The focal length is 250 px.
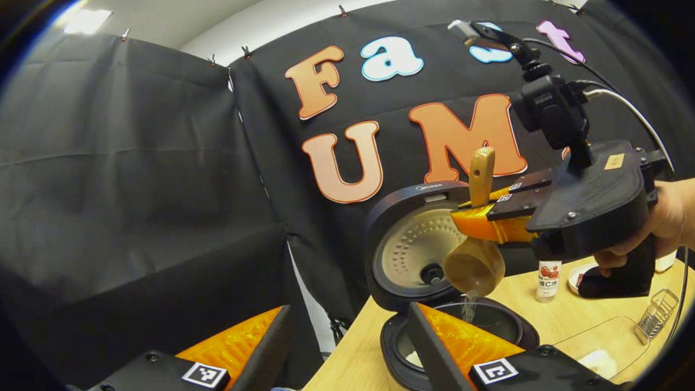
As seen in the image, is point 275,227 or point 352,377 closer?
point 352,377

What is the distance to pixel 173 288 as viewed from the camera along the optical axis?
0.528 m

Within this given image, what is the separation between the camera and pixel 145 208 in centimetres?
53.1

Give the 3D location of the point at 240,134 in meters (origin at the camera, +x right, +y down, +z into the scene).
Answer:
(-0.492, -0.324, 1.033)

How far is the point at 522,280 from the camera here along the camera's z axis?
62.5cm

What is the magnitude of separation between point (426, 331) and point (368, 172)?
31.25 inches

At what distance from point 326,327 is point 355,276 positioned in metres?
0.432

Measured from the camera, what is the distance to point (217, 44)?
3.686ft

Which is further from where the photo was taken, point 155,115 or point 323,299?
point 323,299

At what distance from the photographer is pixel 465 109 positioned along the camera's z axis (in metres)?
0.699

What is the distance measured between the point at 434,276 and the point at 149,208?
75.4cm

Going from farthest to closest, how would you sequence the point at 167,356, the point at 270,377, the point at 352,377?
the point at 352,377 > the point at 270,377 > the point at 167,356

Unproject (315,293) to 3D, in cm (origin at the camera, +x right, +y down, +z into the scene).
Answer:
(-15.5, 54.6, 112.0)

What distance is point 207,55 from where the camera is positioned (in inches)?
42.81

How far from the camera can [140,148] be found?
1.816ft

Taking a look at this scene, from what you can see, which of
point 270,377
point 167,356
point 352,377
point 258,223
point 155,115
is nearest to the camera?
point 167,356

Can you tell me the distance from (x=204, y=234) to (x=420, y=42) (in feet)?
3.606

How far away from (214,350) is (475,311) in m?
0.438

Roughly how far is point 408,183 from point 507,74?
0.588 metres

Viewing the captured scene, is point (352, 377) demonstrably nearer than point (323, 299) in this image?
Yes

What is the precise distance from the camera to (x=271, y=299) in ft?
2.958

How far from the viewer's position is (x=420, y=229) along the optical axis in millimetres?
362

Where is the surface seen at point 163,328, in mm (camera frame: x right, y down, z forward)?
(-512, 412, 441)
